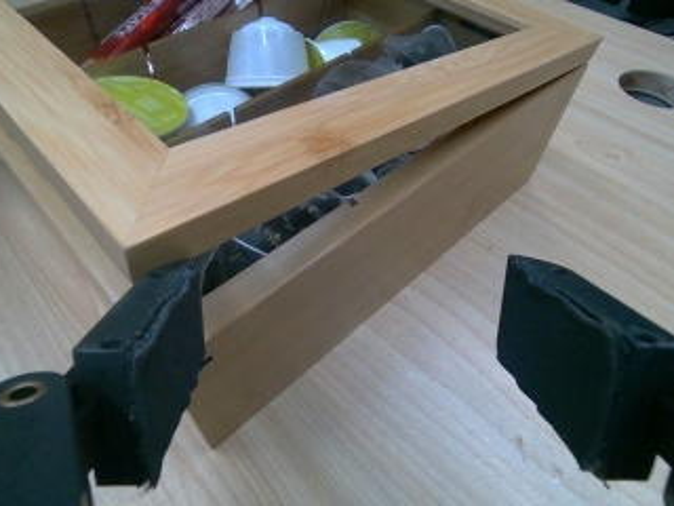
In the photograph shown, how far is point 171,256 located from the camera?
0.282 ft

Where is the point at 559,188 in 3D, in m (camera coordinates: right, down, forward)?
(0.130, -0.038, 0.276)

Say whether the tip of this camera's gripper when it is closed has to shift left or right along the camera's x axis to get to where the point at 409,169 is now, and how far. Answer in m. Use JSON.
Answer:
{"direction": "right", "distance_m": 0.024}

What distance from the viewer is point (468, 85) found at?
0.16m

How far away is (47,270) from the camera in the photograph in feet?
0.71

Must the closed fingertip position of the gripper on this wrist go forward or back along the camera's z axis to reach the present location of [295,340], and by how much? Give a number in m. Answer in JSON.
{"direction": "forward", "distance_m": 0.056}

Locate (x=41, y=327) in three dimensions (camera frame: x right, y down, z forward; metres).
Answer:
(-0.135, 0.034, 0.200)

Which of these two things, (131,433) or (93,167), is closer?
(131,433)

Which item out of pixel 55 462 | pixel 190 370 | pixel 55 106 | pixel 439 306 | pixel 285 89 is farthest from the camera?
pixel 439 306

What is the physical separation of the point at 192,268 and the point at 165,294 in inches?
0.41

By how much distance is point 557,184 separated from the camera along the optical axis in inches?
10.94

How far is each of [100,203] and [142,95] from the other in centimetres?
13.5

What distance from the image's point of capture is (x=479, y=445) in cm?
18.2

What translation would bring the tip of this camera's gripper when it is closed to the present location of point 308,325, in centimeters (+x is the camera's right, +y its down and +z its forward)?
(-1.3, 1.8, 5.7)

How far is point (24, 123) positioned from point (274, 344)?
0.321 feet

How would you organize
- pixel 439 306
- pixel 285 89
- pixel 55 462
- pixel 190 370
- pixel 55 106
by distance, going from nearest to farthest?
pixel 55 462 < pixel 190 370 < pixel 55 106 < pixel 285 89 < pixel 439 306

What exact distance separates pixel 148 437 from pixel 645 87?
434 millimetres

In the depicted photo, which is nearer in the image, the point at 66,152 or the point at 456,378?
the point at 66,152

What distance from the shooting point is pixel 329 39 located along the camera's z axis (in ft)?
0.85

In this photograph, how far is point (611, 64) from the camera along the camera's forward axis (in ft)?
1.21

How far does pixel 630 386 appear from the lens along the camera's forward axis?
0.07 meters

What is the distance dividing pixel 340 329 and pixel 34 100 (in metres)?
0.14

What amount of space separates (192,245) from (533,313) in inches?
2.59

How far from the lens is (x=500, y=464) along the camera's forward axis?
0.18m

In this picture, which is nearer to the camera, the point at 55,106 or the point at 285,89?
the point at 55,106

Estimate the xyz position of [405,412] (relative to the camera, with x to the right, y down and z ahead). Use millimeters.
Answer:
(28, 65, 188)

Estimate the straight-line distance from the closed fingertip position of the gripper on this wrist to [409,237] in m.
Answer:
0.08
